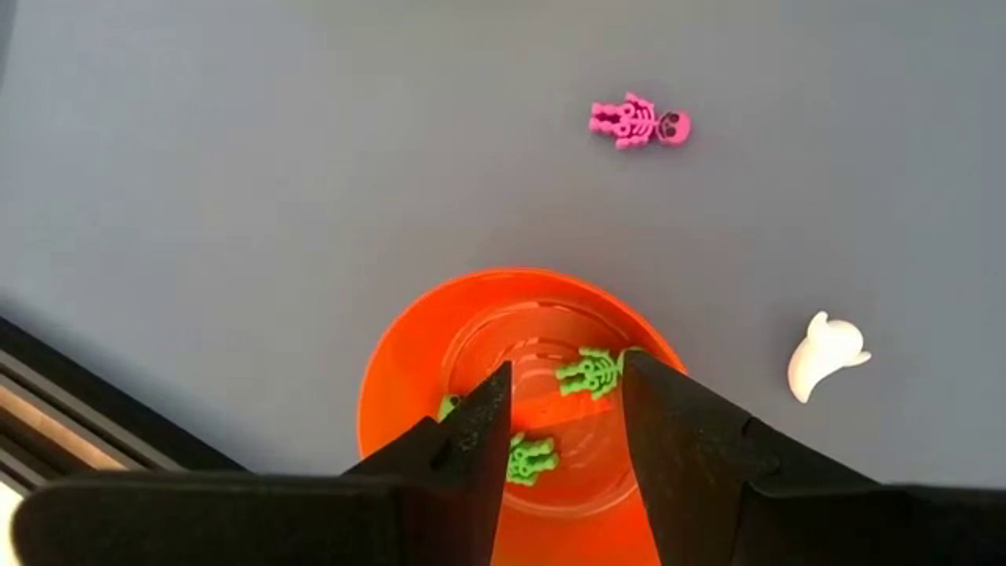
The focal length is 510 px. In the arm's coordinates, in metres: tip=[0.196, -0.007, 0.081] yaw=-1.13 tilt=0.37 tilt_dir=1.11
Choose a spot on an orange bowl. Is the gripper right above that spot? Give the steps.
Orange bowl: pixel (519, 315)
Spot straight below the gripper: (587, 325)
Error right in the image ≈ -0.026 m
Error up in the image ≈ 0.003 m
Image right, in the arm's axes = (cos(yaw), sin(yaw)) = (cos(-1.13), sin(-1.13)) = (0.427, -0.904)
Image up, in the arm's axes = (-sin(yaw), cos(yaw)) = (0.904, 0.427)
Move = error right × image right + error up × image up = -0.026 × (0.427, -0.904) + 0.003 × (0.904, 0.427) = (-0.008, 0.025) m
New position = tip + move = (0.196, -0.007) + (-0.008, 0.025) = (0.188, 0.018) m
Distance to move = √((-0.008)² + 0.025²) = 0.026 m
Lined up (within 0.02 m)? 0.026 ≥ 0.02, so no
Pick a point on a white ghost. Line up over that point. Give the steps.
White ghost: pixel (829, 351)
Spot straight below the gripper: (587, 325)
Error right in the image ≈ 0.081 m
Error up in the image ≈ -0.006 m
Image right, in the arm's axes = (cos(yaw), sin(yaw)) = (cos(-1.13), sin(-1.13)) = (0.427, -0.904)
Image up, in the arm's axes = (-sin(yaw), cos(yaw)) = (0.904, 0.427)
Move = error right × image right + error up × image up = 0.081 × (0.427, -0.904) + (-0.006) × (0.904, 0.427) = (0.029, -0.076) m
New position = tip + move = (0.196, -0.007) + (0.029, -0.076) = (0.225, -0.083) m
Distance to move = √(0.029² + (-0.076)²) = 0.081 m
Already lined up (within 0.02 m)? 0.081 ≥ 0.02, so no
